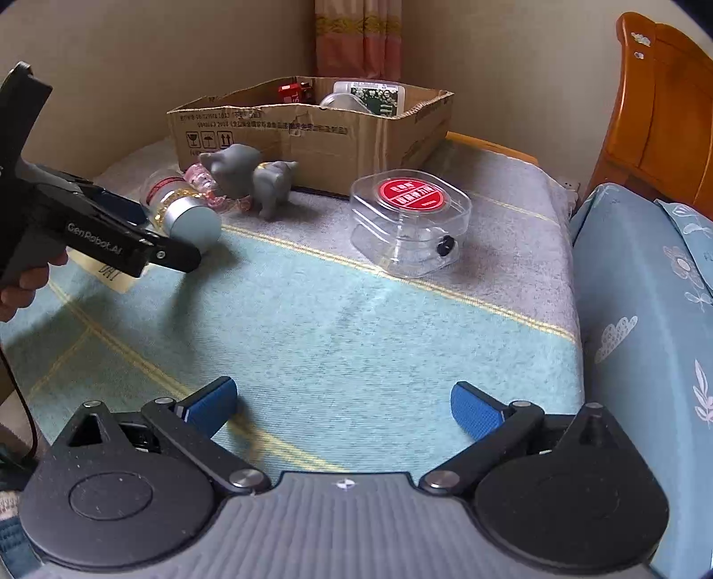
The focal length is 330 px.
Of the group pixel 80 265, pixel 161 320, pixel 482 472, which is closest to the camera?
pixel 482 472

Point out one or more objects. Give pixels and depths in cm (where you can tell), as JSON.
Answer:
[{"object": "red label", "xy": [412, 195], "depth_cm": 20.6}, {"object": "bottle", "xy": [183, 214], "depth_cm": 19.3}, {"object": "blue pillow", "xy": [697, 239]}]

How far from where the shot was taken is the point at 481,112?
0.923m

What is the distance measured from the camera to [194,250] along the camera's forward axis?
0.667 feet

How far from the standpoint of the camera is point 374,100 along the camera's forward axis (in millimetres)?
327

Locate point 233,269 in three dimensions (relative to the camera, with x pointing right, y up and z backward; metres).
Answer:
(-0.075, 0.025, -0.214)

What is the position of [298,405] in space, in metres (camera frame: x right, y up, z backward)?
(-0.021, -0.046, -0.148)

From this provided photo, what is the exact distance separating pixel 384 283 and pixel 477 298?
60 mm

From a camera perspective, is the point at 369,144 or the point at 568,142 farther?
the point at 568,142

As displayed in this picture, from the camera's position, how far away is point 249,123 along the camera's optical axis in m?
0.249

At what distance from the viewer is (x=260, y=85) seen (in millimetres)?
377

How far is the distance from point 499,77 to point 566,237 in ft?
3.005

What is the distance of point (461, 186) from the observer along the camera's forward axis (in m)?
0.310

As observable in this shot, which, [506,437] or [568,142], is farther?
[568,142]

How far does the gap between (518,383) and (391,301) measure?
0.088 meters

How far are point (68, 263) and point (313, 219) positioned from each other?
0.755ft

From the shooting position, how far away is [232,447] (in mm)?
131

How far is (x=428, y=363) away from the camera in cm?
16.6
